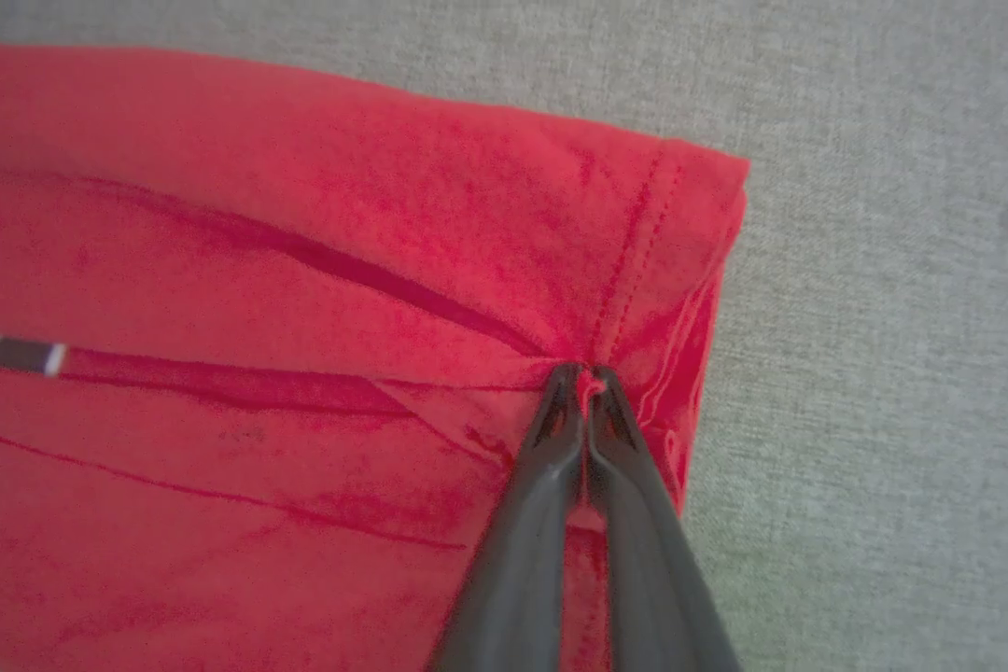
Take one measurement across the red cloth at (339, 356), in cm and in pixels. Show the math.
True span ≈ 14.6 cm
Endpoints: (67, 356), (706, 356)
Apparent span = 706 − 67 = 639 px
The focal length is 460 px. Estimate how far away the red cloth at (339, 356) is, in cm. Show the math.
Distance = focal length × true span ÷ apparent span = 460 × 14.6 ÷ 639 = 10.5 cm
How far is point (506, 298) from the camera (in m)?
0.099
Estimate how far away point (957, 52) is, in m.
0.113
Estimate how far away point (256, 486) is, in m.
0.100
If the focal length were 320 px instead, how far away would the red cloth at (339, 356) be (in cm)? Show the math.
Distance = focal length × true span ÷ apparent span = 320 × 14.6 ÷ 639 = 7.3 cm
